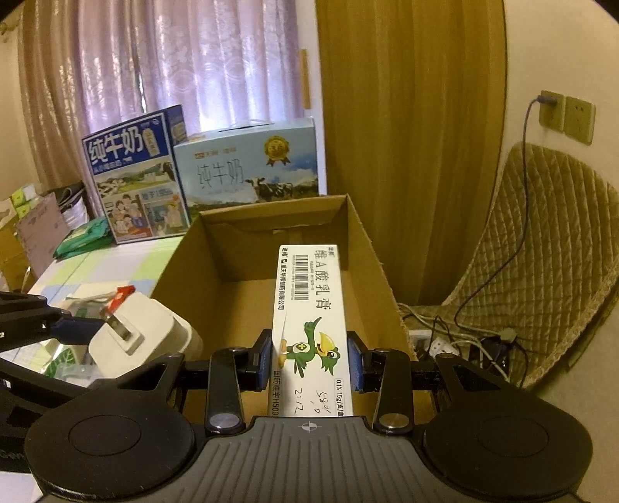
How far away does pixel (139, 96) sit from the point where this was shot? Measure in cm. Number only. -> 112.5
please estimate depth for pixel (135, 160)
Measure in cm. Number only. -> 48.5
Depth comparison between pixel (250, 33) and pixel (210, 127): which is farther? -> pixel (210, 127)
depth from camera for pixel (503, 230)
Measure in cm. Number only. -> 59.8
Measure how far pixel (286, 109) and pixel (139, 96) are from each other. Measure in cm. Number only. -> 78.3
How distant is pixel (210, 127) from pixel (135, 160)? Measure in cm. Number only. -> 98.1
